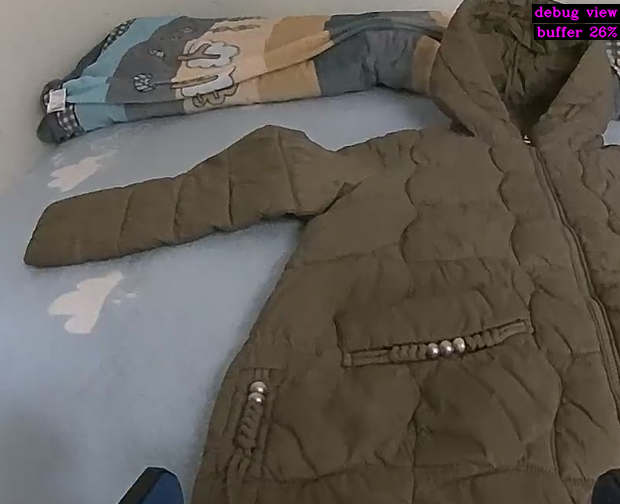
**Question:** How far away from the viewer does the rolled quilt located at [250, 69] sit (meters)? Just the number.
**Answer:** 0.864

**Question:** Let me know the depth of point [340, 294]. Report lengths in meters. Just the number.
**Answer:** 0.380

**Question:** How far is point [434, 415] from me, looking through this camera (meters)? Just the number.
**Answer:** 0.283

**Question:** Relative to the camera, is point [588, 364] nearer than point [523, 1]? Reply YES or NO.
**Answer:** YES

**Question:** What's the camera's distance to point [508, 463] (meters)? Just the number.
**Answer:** 0.244

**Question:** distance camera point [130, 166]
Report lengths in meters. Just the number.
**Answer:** 0.763

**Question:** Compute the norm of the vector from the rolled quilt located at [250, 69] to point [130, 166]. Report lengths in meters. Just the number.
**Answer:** 0.284

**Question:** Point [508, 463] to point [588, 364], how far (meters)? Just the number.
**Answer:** 0.098

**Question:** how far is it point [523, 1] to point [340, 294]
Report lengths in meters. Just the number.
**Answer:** 0.588

